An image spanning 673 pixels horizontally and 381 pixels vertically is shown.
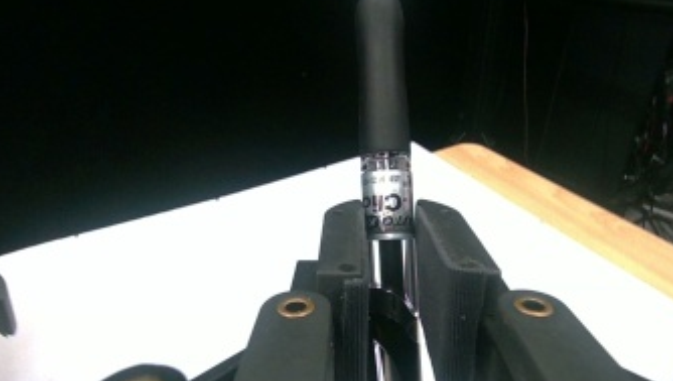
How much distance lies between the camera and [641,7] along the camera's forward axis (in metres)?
0.968

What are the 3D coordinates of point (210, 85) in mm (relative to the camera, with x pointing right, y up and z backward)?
(-239, 198, -844)

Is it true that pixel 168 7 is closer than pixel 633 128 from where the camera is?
Yes

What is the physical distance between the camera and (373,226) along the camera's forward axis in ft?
0.341

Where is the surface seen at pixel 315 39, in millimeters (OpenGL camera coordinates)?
(-44, 314, -925)

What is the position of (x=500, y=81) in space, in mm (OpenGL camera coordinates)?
(502, 332, -1344)

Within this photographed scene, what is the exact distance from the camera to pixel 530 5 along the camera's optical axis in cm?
124.5

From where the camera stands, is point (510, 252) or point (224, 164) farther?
point (224, 164)

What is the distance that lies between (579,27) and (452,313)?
149.2cm

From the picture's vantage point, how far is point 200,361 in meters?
0.281

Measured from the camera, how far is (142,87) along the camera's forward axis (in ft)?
2.555

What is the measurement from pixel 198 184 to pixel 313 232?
56.8 cm

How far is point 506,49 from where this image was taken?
1.296 metres

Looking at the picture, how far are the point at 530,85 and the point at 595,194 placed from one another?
45.0 centimetres

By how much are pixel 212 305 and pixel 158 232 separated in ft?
0.373

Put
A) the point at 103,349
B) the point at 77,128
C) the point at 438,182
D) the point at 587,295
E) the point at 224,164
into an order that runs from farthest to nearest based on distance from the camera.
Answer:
the point at 224,164
the point at 77,128
the point at 438,182
the point at 587,295
the point at 103,349

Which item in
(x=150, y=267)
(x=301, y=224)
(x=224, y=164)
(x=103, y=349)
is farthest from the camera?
(x=224, y=164)

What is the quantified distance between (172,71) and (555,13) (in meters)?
1.092

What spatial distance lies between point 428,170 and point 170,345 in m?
0.323

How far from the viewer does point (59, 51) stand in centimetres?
69.2

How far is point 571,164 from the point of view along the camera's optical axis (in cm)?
146.6

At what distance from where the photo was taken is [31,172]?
0.735m

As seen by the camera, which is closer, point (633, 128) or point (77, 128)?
point (77, 128)
